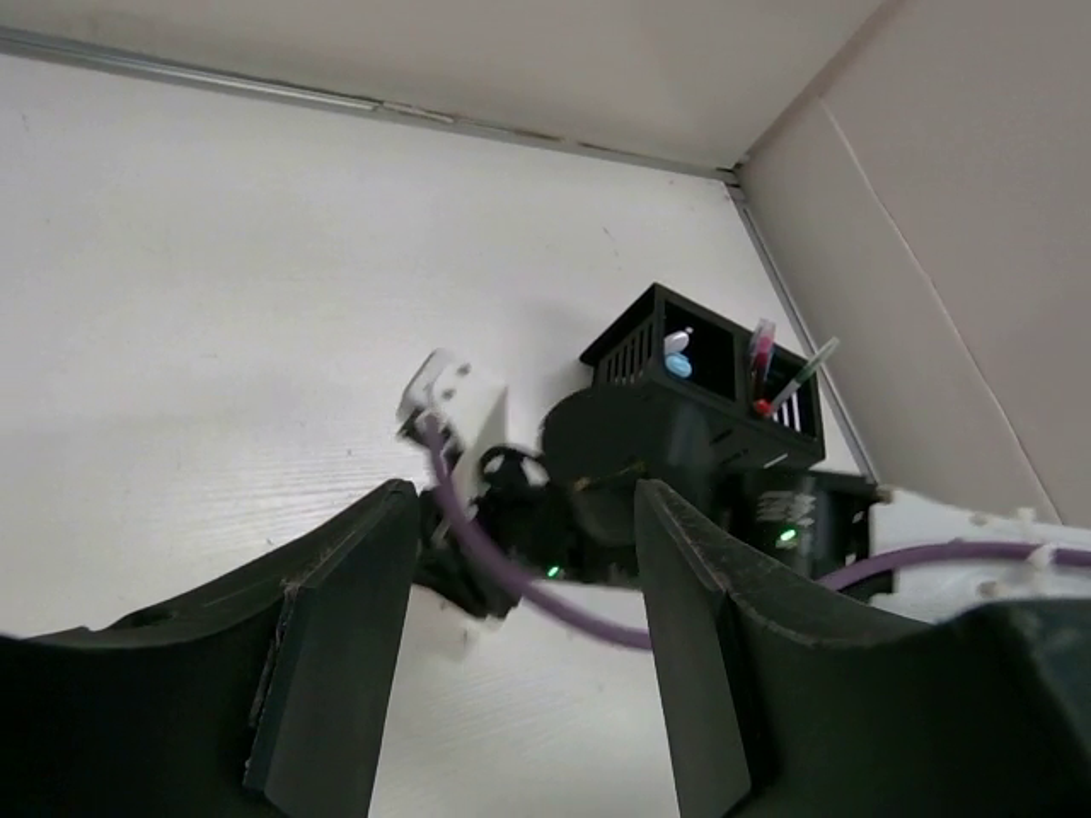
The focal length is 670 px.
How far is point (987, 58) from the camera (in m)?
0.717
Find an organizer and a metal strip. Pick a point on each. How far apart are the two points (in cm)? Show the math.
Organizer: at (623, 357), depth ~ 58.8 cm
Metal strip: at (198, 77), depth ~ 58.7 cm
Difference across the image ~ 45.2 cm
Depth difference = 58.8 - 58.7 = 0.1 cm
Distance = sqrt(difference across the image**2 + depth difference**2) = sqrt(45.2**2 + 0.1**2) = 45.2 cm
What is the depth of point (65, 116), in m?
0.511
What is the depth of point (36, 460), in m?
0.407
